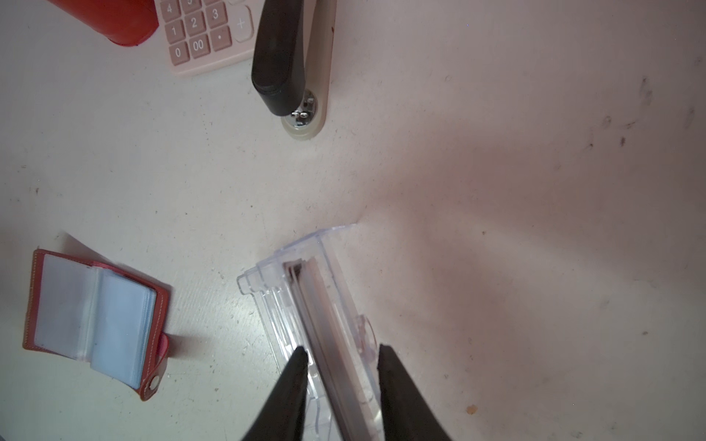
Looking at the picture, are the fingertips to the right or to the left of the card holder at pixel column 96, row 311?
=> Right
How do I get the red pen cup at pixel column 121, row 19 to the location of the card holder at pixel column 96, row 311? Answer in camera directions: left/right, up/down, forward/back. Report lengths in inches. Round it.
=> Left 2 inches, down 10 inches and forward 1 inch
